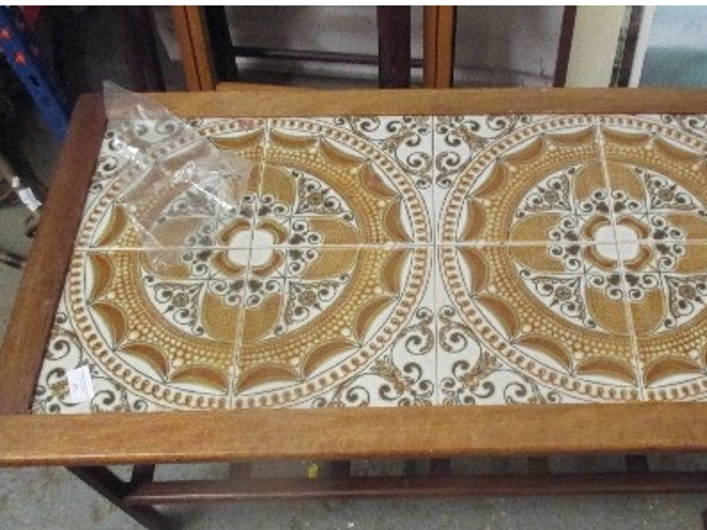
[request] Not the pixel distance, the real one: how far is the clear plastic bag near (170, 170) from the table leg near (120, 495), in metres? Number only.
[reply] 0.377
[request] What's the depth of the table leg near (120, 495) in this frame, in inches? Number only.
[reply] 57.2
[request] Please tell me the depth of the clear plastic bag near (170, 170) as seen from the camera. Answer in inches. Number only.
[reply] 56.8
